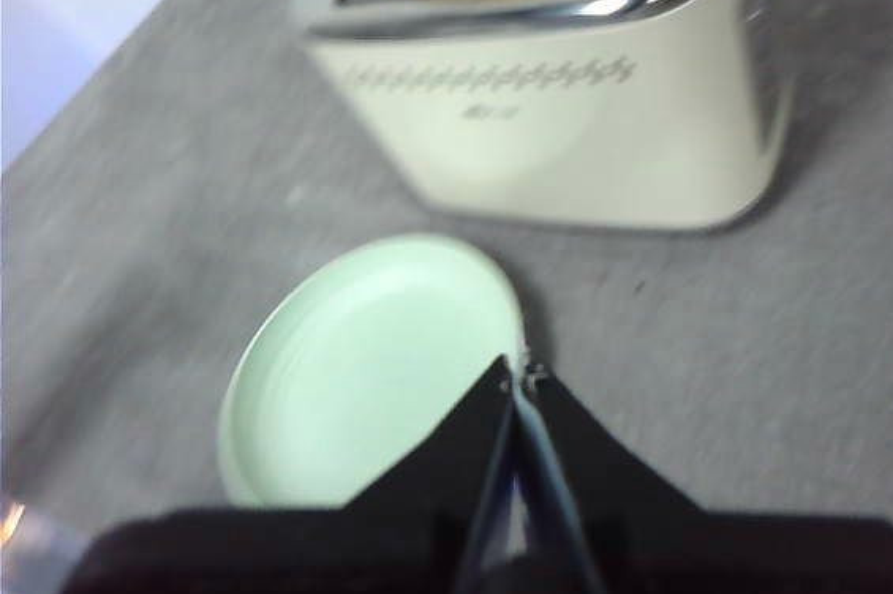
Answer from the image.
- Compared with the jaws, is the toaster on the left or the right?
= right
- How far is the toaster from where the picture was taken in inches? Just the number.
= 13
